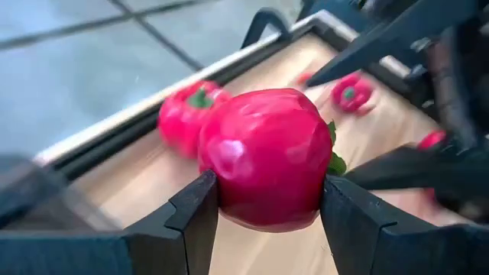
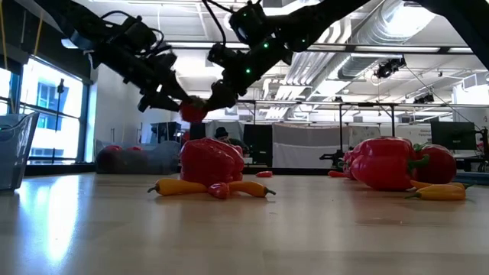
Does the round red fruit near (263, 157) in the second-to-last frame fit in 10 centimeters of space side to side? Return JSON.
{"value": true}
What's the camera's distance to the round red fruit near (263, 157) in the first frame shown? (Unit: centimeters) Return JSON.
{"value_cm": 9.0}
